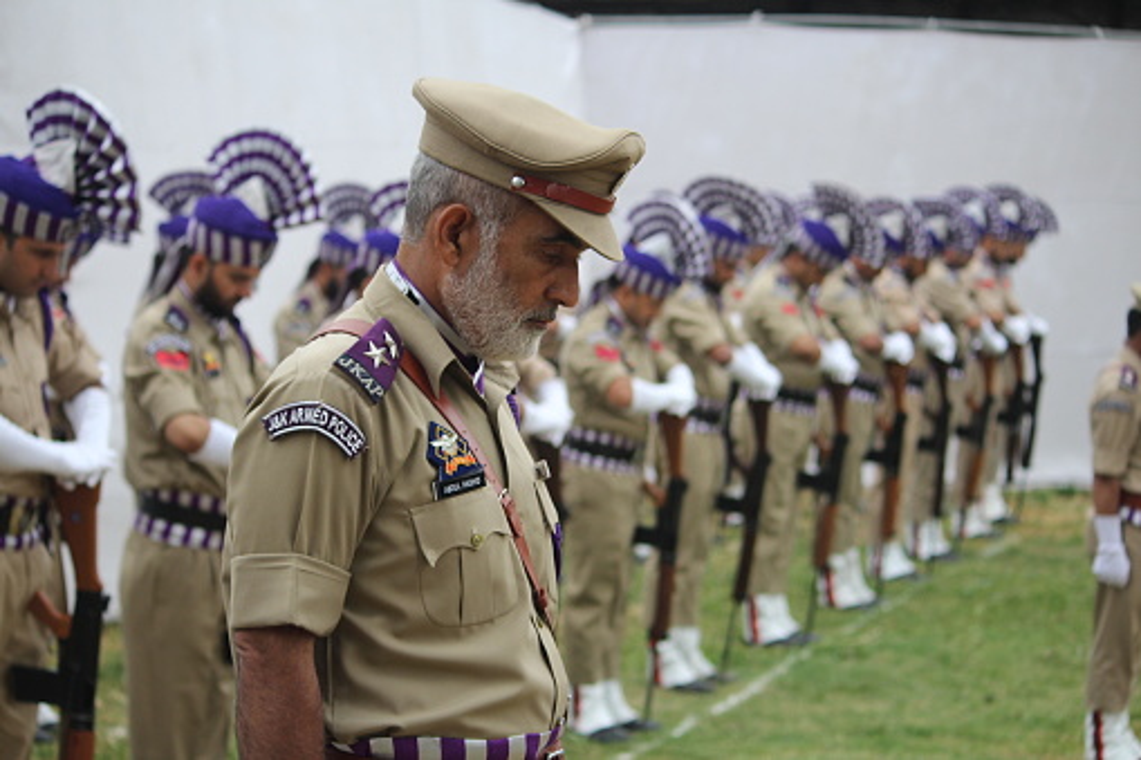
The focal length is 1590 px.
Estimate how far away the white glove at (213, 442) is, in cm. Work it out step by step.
Edges: (228, 423), (206, 465)
Actual size parallel to the image plane ≈ 13.5 cm
Size in the image = √((228 - 206)² + (465 - 423)²) = 47 px
Distance = focal length · actual size / size in the image = 1590 · 13.5 / 47 = 456.7 cm
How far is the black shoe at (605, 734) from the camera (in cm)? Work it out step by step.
Edges: (587, 738), (627, 733)
Actual size parallel to the image plane ≈ 16.8 cm
Size in the image = √((627 - 587)² + (738 - 733)²) = 40 px
Distance = focal length · actual size / size in the image = 1590 · 16.8 / 40 = 667.8 cm
